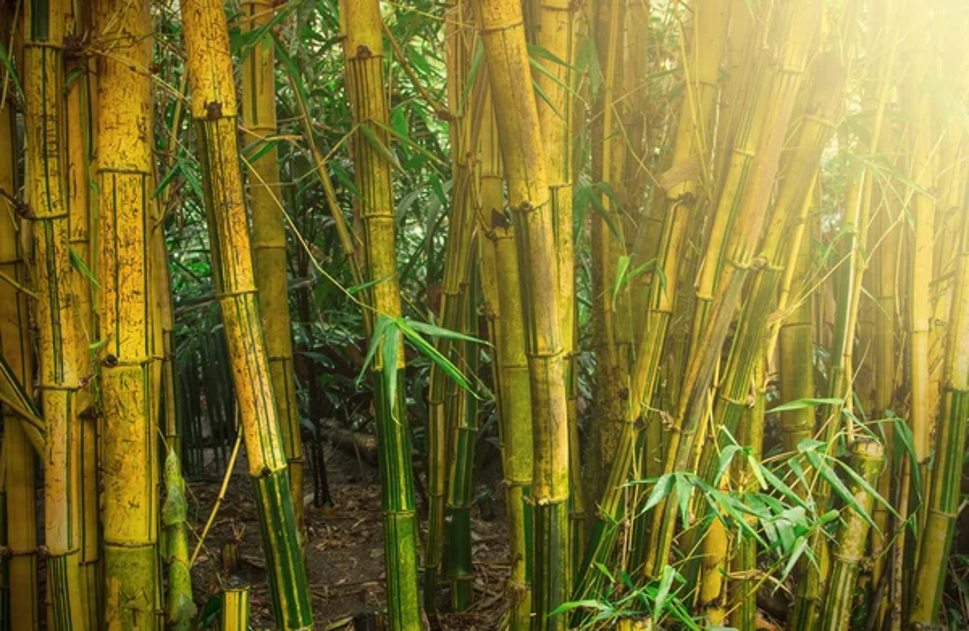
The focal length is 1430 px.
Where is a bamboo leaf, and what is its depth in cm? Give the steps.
Position in the image: (805, 404)
Edge pixels: (767, 410), (842, 401)
Size in pixels = √((842 - 767)² + (410 - 401)²) = 76 px
Real size ≈ 14.9 cm
Distance from the camera = focal length · real size / size in pixels = 1430 · 14.9 / 76 = 280.4 cm
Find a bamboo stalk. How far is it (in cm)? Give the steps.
Position in the image: (464, 459)
Edge pixels: (457, 610), (474, 242)
Size in pixels = √((474 - 457)² + (610 - 242)²) = 368 px
Real size ≈ 90.7 cm
Distance from the camera = focal length · real size / size in pixels = 1430 · 90.7 / 368 = 352.4 cm
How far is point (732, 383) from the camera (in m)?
2.828
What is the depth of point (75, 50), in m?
2.630
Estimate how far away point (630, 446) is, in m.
2.911
